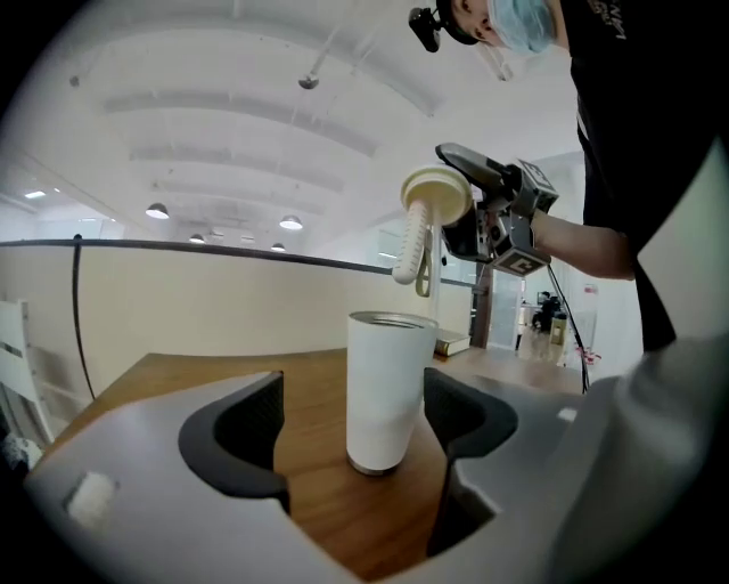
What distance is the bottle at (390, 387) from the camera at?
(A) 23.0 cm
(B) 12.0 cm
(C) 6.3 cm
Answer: B
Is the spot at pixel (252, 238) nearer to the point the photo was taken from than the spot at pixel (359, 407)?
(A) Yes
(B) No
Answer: B
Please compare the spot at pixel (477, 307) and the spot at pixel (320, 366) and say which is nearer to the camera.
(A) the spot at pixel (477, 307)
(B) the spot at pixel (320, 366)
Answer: B
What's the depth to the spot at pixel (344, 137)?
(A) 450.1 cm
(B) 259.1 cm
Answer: B
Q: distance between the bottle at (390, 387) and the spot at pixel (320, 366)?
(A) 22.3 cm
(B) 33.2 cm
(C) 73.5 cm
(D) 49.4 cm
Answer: B
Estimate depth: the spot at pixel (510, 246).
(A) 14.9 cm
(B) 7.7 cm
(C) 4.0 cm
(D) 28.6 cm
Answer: A
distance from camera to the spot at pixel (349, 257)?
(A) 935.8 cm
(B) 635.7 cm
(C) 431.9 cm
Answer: C
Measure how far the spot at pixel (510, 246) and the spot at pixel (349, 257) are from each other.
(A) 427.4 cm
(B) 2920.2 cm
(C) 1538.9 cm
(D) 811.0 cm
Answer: A
